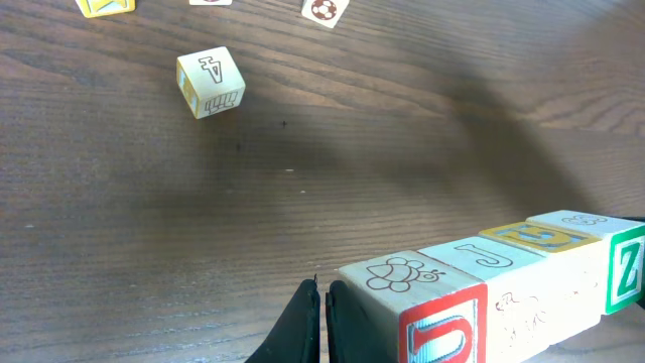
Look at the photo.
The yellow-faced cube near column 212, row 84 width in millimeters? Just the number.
36

